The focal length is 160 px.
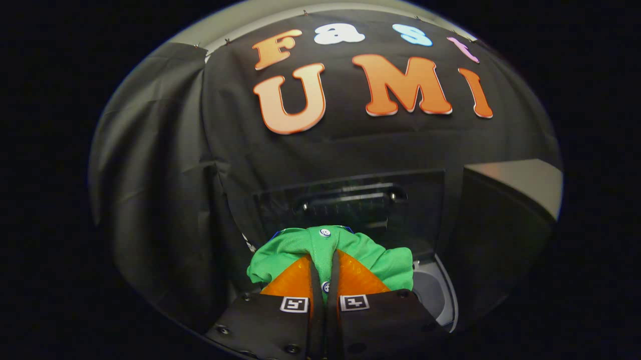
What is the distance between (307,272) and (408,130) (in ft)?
2.063

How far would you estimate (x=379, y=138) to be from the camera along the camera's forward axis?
567 mm

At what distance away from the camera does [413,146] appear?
21.60 inches

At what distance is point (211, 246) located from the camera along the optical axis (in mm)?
537

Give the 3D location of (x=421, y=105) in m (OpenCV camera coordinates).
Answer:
(0.386, -0.358, 0.480)

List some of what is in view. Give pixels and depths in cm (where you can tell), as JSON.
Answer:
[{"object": "raised lid", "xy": [350, 205]}, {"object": "green garment", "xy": [305, 242], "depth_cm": 13.8}, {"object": "green shirt", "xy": [350, 252]}, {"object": "washing machine", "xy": [435, 290]}]

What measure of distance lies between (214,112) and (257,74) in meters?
0.294

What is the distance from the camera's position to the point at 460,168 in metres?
0.525

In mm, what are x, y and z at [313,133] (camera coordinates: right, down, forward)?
(-45, -226, 607)

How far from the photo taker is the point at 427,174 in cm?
56.9

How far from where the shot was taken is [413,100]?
481 millimetres

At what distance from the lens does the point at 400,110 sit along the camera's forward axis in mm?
510

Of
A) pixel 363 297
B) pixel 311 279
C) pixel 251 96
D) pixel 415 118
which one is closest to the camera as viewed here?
pixel 363 297

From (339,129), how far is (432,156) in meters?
0.403

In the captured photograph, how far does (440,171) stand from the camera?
55.4cm

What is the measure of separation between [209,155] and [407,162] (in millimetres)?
842

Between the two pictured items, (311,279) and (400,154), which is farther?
(400,154)

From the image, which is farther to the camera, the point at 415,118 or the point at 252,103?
the point at 252,103
